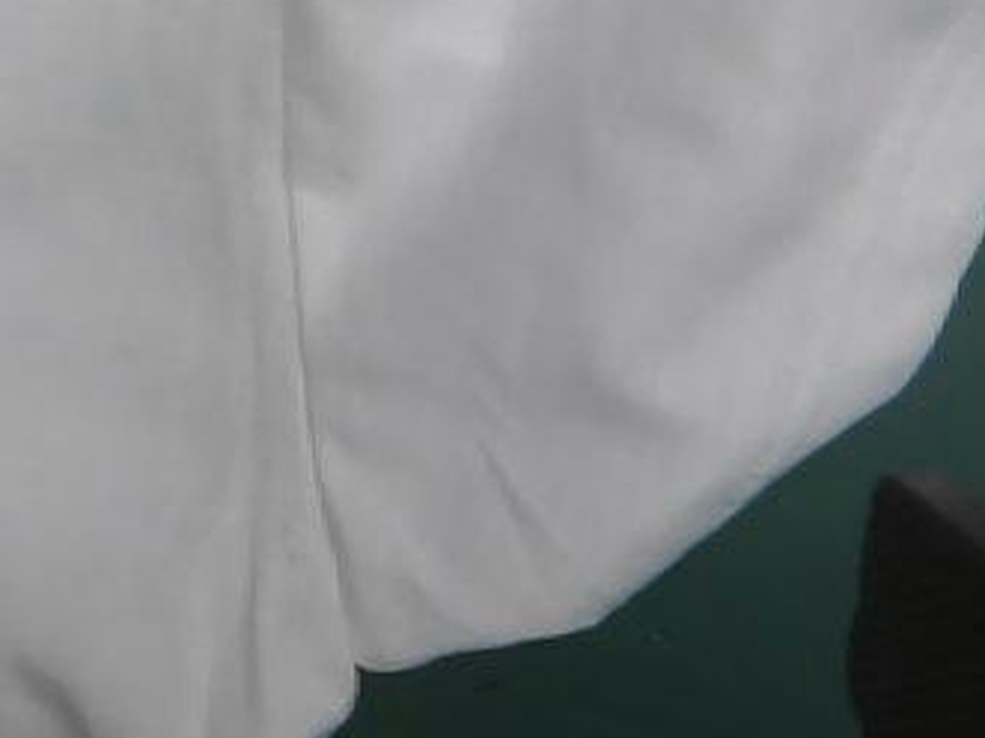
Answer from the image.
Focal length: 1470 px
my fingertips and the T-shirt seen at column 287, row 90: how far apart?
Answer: 9.6 centimetres
